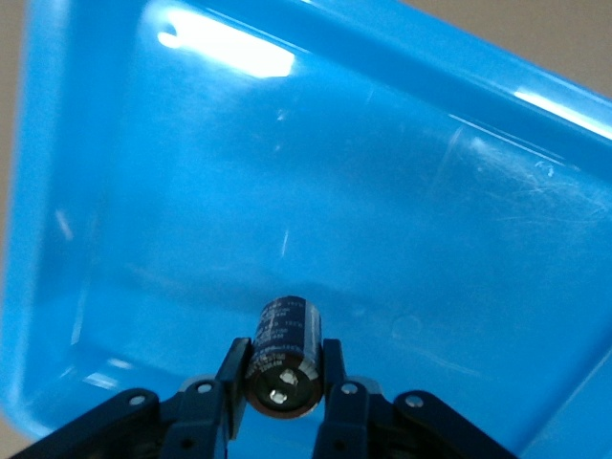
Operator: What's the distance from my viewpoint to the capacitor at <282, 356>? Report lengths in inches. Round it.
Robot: Seen from the camera, the capacitor at <282, 356> lies at a depth of 5 inches.
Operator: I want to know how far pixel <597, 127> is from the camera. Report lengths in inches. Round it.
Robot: Pixel <597, 127> lies at roughly 5 inches from the camera.
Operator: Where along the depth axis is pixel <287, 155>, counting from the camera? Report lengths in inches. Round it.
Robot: Seen from the camera, pixel <287, 155> lies at a depth of 7 inches.
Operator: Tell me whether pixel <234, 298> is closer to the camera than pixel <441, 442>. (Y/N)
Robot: N.
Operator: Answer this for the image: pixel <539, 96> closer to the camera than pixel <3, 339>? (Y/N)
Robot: Y.
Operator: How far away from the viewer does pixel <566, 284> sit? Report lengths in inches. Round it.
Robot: Judging by eye, pixel <566, 284> is 8 inches from the camera.
